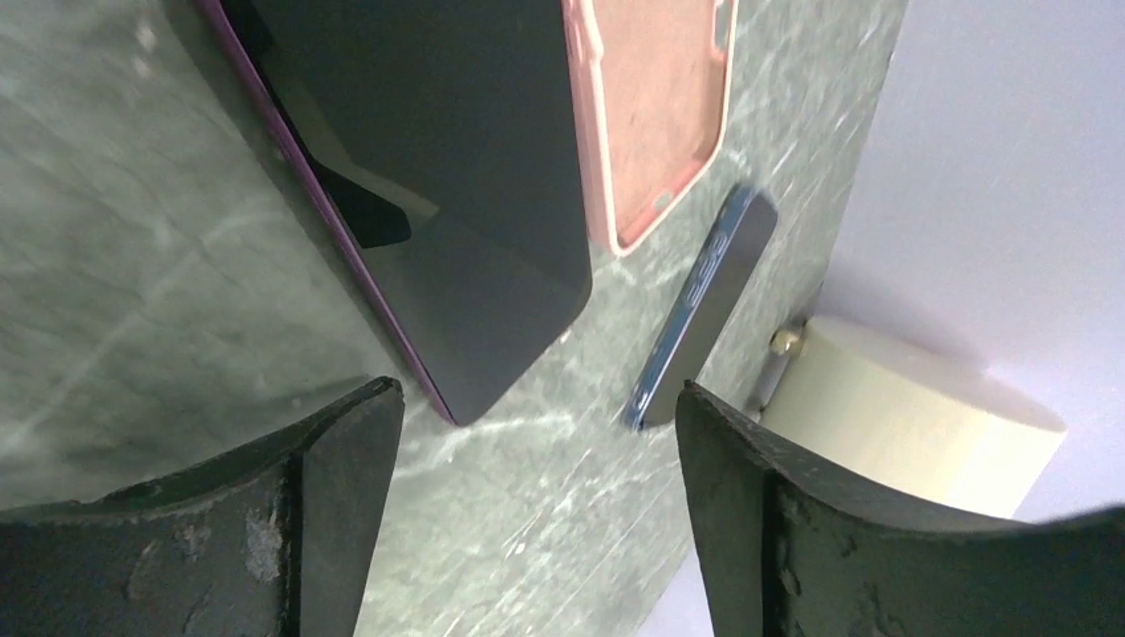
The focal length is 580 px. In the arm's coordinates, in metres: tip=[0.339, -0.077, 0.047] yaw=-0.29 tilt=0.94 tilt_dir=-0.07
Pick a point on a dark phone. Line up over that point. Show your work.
Dark phone: at (743, 226)
Spot straight below the gripper: (455, 341)
Offset right in the picture ≈ 0.188 m
Offset up in the picture ≈ -0.047 m, after correcting for the viewing angle (in raw pixels, the point is above the landing spot)
Picture right, in the arm's axes = (cos(yaw), sin(yaw)) = (cos(-0.29), sin(-0.29)) = (0.958, -0.286)
Picture up, in the arm's axes = (-sin(yaw), cos(yaw)) = (0.286, 0.958)
Move = offset right × picture right + offset up × picture up = 0.188 × (0.958, -0.286) + (-0.047) × (0.286, 0.958) = (0.167, -0.099) m
Target = tip + move = (0.339, -0.077) + (0.167, -0.099) = (0.506, -0.176) m
Distance to move = √(0.167² + (-0.099)²) = 0.194 m
Lined up before the move (within 0.02 m)? 0.194 ≥ 0.02, so no
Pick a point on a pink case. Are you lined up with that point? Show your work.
Pink case: at (650, 67)
Spot straight below the gripper: (455, 341)
Offset right in the picture ≈ 0.089 m
Offset up in the picture ≈ 0.054 m
Picture right, in the arm's axes = (cos(yaw), sin(yaw)) = (cos(-0.29), sin(-0.29)) = (0.958, -0.286)
Picture up, in the arm's axes = (-sin(yaw), cos(yaw)) = (0.286, 0.958)
Move = offset right × picture right + offset up × picture up = 0.089 × (0.958, -0.286) + 0.054 × (0.286, 0.958) = (0.101, 0.026) m
Target = tip + move = (0.339, -0.077) + (0.101, 0.026) = (0.440, -0.051) m
Distance to move = √(0.101² + 0.026²) = 0.104 m
Lined up (within 0.02 m)? 0.104 ≥ 0.02, so no
